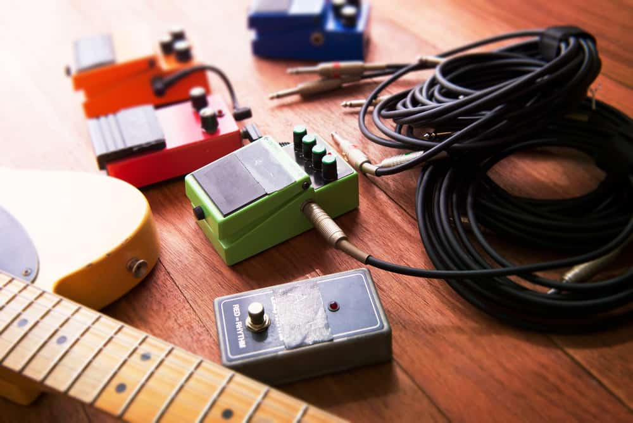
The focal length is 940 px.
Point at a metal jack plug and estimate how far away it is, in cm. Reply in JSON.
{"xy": [314, 87], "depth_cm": 87.3}
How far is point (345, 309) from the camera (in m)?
0.651
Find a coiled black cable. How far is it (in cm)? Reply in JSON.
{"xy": [483, 95], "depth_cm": 72.2}
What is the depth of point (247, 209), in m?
0.695
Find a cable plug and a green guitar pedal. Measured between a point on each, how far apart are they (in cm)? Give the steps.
Cable plug: at (340, 68), depth ≈ 86.9 cm
Green guitar pedal: at (268, 192), depth ≈ 70.0 cm
Gap in the image plane ≈ 13.1 cm
Depth gap = 86.9 − 70.0 = 16.9 cm
Straight-line distance = √(gap in the image plane² + depth gap²) = √(13.1² + 16.9²) = 21.4 cm
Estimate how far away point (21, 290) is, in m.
0.654
